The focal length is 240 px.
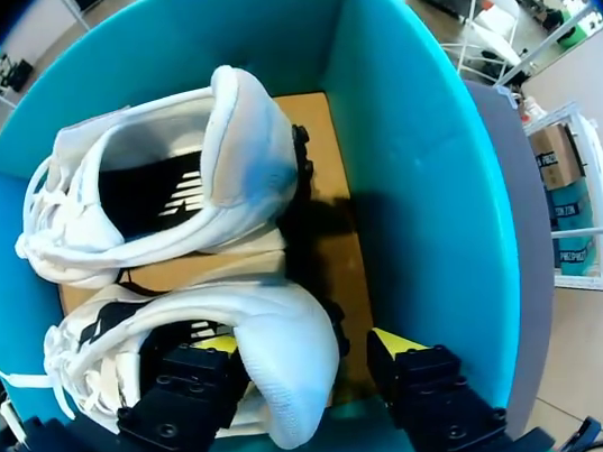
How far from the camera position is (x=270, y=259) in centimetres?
17.6

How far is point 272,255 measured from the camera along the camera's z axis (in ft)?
0.579

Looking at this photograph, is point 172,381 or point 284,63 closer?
point 172,381

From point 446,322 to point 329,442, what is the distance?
0.436 feet

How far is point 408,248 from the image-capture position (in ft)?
0.352

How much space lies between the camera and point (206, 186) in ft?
0.247

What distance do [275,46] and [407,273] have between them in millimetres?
167

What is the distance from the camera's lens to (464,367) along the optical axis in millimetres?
62

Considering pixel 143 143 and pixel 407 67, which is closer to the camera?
pixel 407 67

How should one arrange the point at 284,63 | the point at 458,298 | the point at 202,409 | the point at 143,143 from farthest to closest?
the point at 284,63 → the point at 143,143 → the point at 458,298 → the point at 202,409

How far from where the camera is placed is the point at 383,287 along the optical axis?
0.147 meters

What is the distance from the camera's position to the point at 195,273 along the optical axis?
0.576ft

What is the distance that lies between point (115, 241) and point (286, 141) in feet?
0.296

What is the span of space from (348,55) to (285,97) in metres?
0.088

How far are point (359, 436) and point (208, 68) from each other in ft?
0.960

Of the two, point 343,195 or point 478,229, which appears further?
point 343,195

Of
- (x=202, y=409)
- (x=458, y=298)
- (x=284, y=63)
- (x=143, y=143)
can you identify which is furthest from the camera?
(x=284, y=63)

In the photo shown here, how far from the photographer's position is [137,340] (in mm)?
81

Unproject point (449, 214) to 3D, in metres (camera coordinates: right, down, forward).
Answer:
(0.052, -0.005, 0.071)

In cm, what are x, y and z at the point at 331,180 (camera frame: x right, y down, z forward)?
(2.4, -3.7, 18.8)

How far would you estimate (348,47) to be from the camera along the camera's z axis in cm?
11.3

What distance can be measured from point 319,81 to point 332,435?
291 mm

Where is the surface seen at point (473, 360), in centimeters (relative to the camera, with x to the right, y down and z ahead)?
(6.3, 4.8, 5.9)
